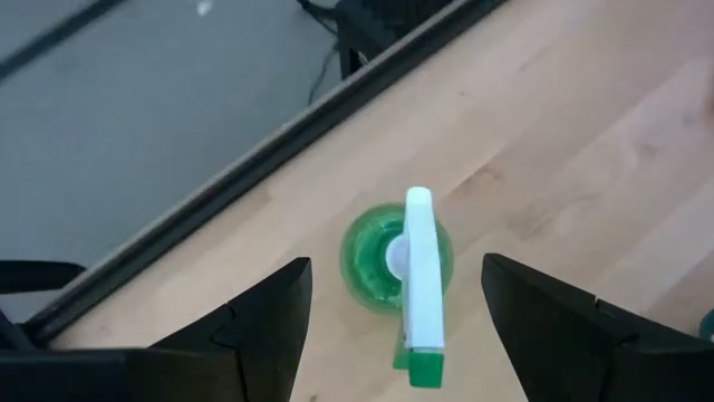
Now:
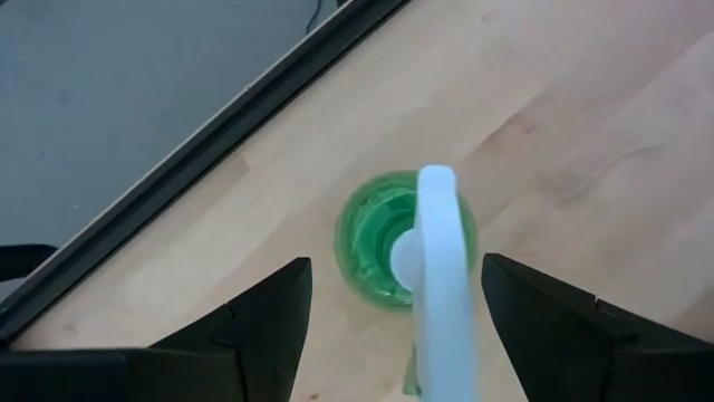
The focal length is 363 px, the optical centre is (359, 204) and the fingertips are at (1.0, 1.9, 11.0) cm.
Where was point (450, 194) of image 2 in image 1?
[429, 209]
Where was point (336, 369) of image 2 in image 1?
[335, 372]
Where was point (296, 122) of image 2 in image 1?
[309, 165]
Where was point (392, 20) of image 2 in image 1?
[387, 93]
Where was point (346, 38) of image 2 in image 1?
[351, 104]
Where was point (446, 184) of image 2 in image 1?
[427, 201]
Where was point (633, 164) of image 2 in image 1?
[579, 209]
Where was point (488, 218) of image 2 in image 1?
[463, 247]
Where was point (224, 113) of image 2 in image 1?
[254, 155]
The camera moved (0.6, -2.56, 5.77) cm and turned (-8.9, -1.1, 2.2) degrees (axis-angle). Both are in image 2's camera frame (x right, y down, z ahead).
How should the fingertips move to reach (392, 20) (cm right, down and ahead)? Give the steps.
In image 1: (387, 93)
Lens distortion: small
Without the rotation = (387, 93) rotated by (8.9, 1.1, -2.2) degrees = (390, 26)
Shift in y = 26 - 20 = 6 px, too small to triangulate
Depth ~ 26.4 cm
Right of the camera = (x - centre x) * depth / focal length = (392 - 359) * 26.4 / 363 = 2.4 cm
Down from the camera = (y - centre y) * depth / focal length = (20 - 204) * 26.4 / 363 = -13.4 cm
From the fingertips = (right, down, depth) - fingertips = (2.4, -13.4, 26.4) - (1.0, 1.9, 11.0) = (1.4, -15.3, 15.4) cm
Would the fingertips close on that exact spot? no
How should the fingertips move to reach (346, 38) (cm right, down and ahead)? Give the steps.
In image 1: (351, 104)
Lens distortion: small
Without the rotation = (351, 104) rotated by (8.9, 1.1, -2.2) degrees = (353, 40)
Shift in x = 353 - 346 = 7 px, too small to triangulate
Depth ~ 25.2 cm
Right of the camera = (x - centre x) * depth / focal length = (346 - 359) * 25.2 / 363 = -0.9 cm
Down from the camera = (y - centre y) * depth / focal length = (38 - 204) * 25.2 / 363 = -11.5 cm
From the fingertips = (right, down, depth) - fingertips = (-0.9, -11.5, 25.2) - (1.0, 1.9, 11.0) = (-1.9, -13.4, 14.2) cm
Would the fingertips close on that exact spot? no
